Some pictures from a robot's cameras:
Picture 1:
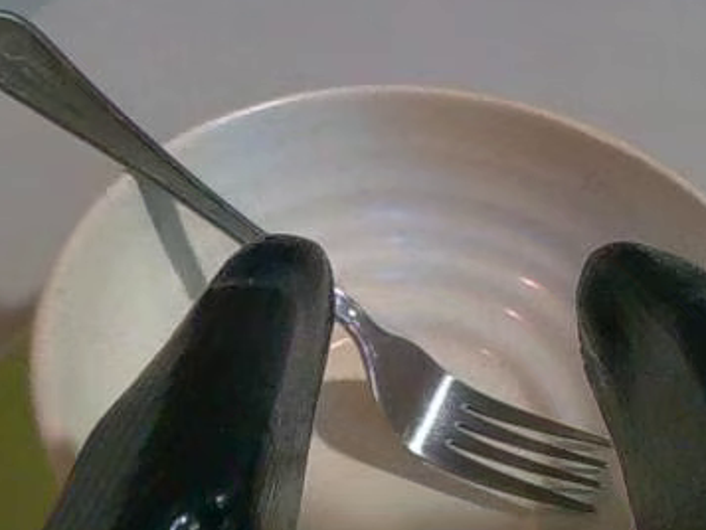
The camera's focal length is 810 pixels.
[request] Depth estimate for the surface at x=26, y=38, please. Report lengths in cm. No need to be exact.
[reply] 17 centimeters
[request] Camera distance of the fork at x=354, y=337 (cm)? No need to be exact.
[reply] 21 centimeters
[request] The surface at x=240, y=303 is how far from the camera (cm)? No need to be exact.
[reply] 8 centimeters
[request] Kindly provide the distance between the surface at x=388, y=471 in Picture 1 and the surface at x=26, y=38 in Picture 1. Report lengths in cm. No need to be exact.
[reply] 13 centimeters
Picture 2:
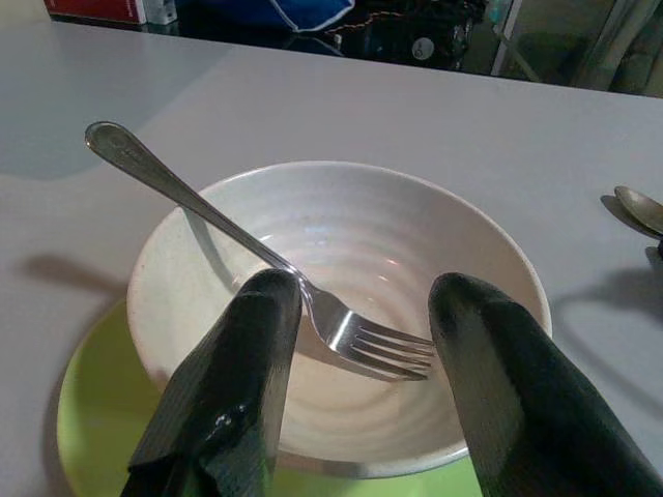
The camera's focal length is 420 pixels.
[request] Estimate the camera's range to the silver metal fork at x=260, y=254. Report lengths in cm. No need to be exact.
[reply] 19 centimeters
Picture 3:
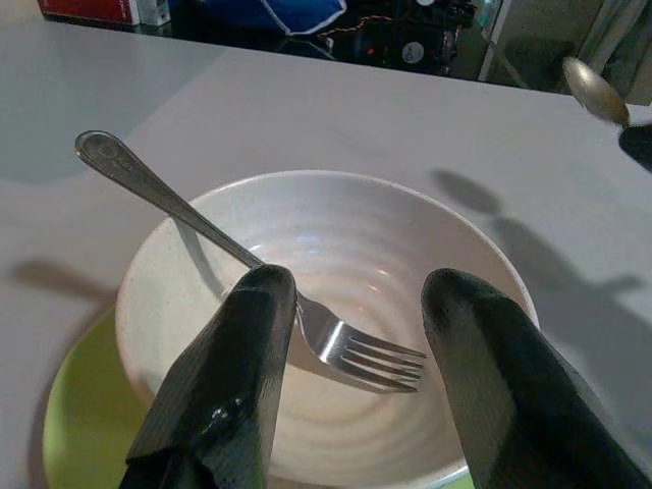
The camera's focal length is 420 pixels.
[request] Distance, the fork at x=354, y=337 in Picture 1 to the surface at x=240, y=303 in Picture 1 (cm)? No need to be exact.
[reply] 13 centimeters
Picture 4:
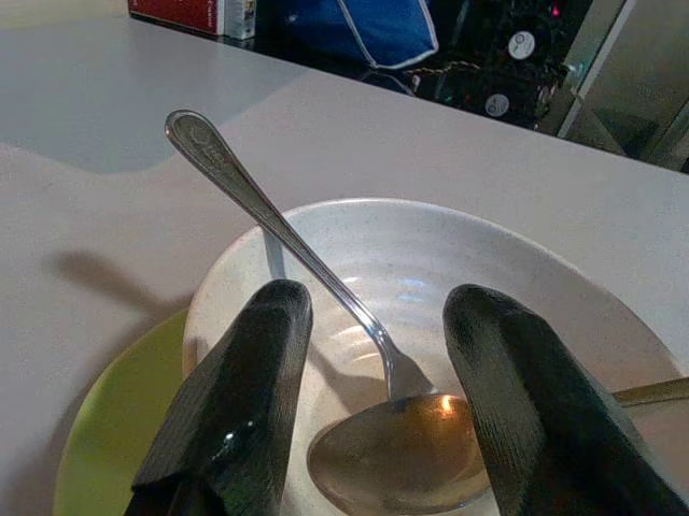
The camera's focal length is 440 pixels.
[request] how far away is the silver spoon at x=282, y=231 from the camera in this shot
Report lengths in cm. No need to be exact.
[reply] 16 centimeters
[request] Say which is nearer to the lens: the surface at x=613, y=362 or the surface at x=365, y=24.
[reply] the surface at x=613, y=362
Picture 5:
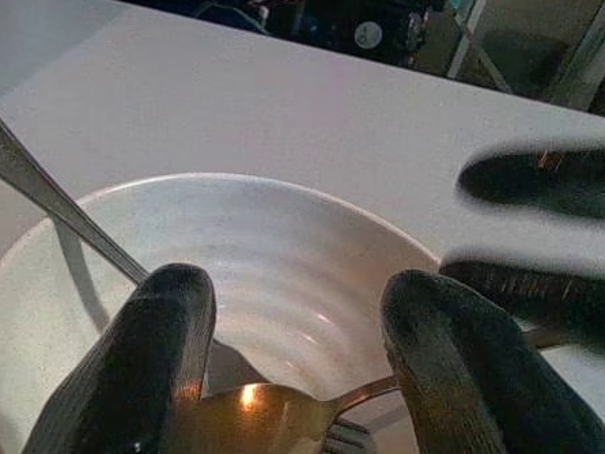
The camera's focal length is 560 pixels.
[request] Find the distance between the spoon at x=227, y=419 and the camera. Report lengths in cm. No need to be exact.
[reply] 17 centimeters
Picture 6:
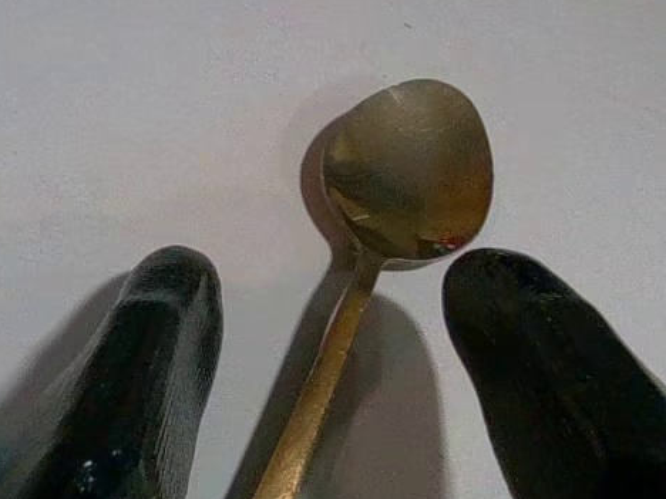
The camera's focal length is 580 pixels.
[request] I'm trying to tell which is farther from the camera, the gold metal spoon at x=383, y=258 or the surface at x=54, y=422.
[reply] the gold metal spoon at x=383, y=258
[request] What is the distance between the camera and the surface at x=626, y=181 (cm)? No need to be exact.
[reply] 18 centimeters
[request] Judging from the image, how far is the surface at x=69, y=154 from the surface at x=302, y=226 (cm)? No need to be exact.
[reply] 5 centimeters
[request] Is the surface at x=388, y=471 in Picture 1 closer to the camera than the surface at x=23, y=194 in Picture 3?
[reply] yes
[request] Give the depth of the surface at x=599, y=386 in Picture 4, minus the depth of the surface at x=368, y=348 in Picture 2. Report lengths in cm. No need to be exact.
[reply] -13 centimeters
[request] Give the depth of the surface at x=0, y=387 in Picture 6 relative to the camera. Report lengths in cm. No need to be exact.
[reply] 9 centimeters
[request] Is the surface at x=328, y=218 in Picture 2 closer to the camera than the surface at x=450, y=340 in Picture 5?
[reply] no
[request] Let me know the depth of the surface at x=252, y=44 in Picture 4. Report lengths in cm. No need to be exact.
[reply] 72 centimeters
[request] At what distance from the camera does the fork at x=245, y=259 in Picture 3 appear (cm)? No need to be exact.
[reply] 19 centimeters
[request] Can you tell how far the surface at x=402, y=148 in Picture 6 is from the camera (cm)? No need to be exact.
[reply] 14 centimeters
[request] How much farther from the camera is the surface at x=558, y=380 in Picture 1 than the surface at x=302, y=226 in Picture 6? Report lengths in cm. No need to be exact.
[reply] 8 centimeters
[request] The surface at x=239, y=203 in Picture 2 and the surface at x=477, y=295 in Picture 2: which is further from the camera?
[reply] the surface at x=239, y=203 in Picture 2
